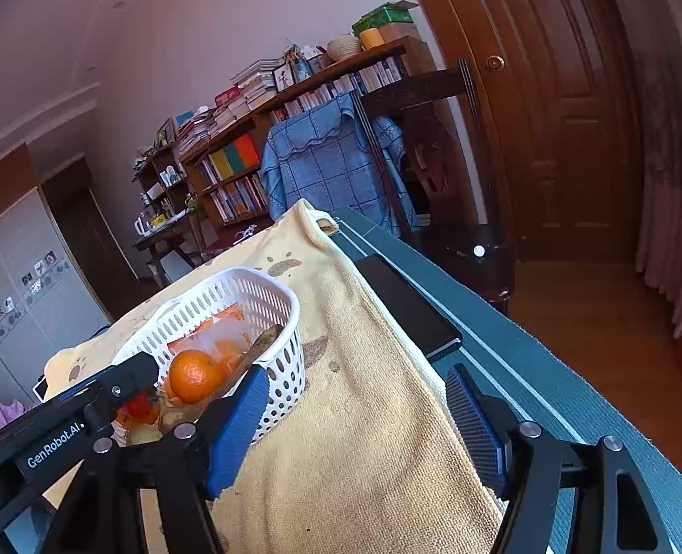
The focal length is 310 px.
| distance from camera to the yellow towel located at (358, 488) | 13.9 centimetres |
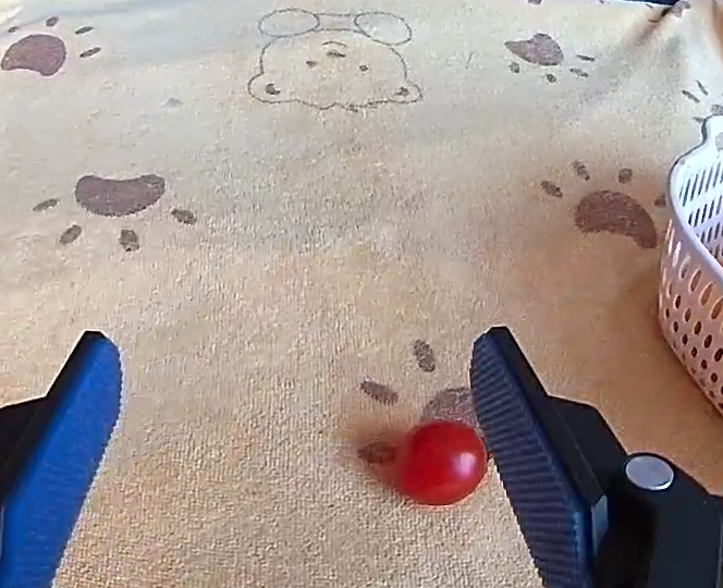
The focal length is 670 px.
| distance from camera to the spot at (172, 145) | 32.1 centimetres |
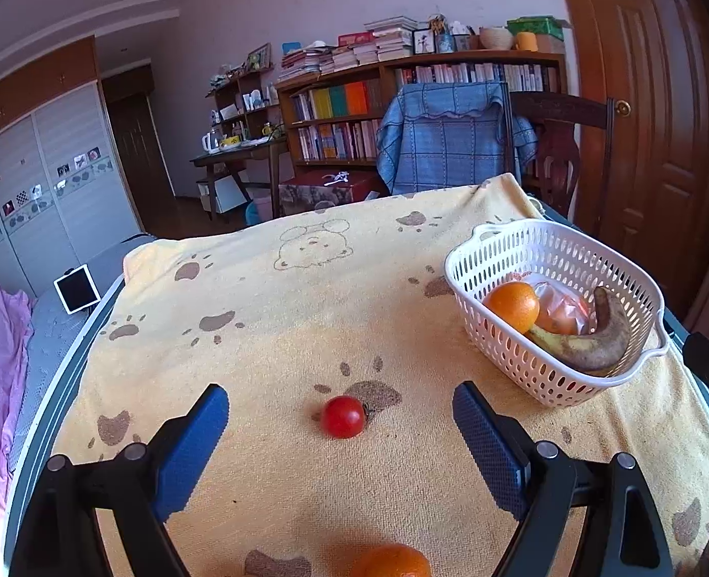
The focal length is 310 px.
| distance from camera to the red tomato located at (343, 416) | 18.9 centimetres |
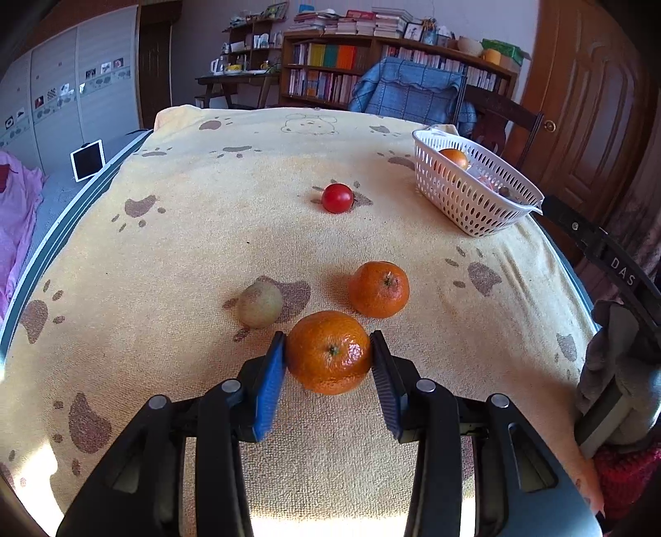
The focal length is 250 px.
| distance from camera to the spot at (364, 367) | 10.6 centimetres |
